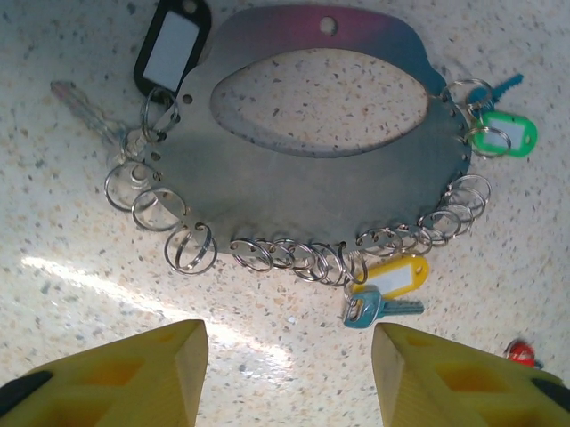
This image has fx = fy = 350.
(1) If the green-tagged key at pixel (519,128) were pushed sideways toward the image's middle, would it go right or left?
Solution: Left
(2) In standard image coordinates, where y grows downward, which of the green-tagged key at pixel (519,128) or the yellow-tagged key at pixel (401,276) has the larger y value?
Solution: The yellow-tagged key
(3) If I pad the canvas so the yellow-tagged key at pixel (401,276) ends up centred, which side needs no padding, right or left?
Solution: Left
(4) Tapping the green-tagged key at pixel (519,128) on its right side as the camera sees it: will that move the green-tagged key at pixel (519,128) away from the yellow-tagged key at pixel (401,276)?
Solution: No
